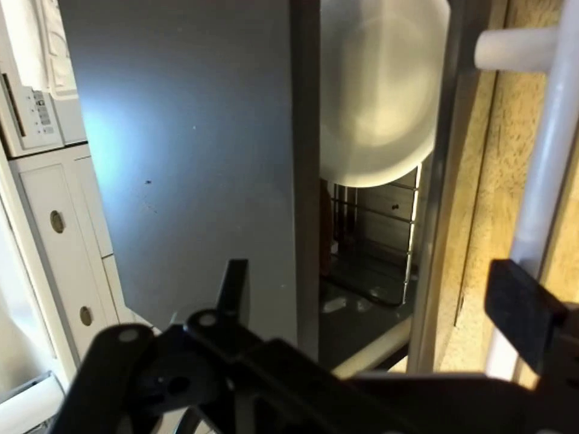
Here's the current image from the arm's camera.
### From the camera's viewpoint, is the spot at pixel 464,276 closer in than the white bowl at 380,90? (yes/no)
no

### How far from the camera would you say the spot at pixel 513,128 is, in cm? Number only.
31.8

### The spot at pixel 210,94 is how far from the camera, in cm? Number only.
21.1

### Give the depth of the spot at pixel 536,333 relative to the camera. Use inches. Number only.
5.1

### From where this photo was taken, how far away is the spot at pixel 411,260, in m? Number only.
0.352

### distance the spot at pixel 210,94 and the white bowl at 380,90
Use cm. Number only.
11.4

